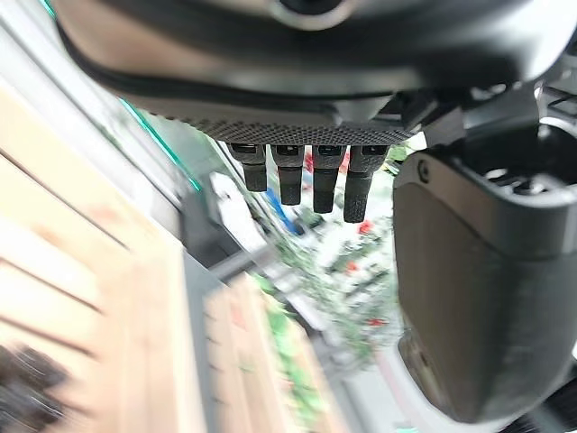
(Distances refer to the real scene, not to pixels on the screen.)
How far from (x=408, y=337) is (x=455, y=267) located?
42 millimetres

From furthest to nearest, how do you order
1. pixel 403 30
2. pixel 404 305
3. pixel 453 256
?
1. pixel 404 305
2. pixel 453 256
3. pixel 403 30

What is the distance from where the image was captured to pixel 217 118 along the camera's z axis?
0.200 ft

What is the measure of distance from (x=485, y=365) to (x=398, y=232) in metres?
0.04

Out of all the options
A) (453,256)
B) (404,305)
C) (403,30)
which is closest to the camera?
(403,30)

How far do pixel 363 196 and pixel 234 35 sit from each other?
133mm

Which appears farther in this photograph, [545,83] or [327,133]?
[327,133]

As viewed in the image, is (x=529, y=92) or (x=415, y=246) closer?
(x=529, y=92)

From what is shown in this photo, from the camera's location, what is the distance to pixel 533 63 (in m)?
0.04

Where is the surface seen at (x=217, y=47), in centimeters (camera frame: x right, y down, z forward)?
(-1.3, -2.8, 4.3)

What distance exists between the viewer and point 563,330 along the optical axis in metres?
0.06

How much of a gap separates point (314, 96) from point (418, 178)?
0.04 meters

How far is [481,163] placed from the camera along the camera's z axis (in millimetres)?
57

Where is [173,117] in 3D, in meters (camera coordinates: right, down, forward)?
(-0.029, -0.024, 0.061)

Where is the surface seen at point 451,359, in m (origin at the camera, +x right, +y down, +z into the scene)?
(0.042, 0.038, 0.078)

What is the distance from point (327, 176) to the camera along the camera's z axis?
0.527 ft

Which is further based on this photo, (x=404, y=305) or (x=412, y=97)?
(x=404, y=305)

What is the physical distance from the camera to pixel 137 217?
39.2 centimetres

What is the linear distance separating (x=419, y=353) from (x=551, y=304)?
44 millimetres

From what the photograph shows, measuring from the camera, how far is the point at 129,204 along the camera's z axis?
37.9 centimetres

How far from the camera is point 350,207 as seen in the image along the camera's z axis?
17.6cm

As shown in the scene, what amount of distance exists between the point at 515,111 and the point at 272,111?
47 millimetres

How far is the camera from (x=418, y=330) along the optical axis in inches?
3.45
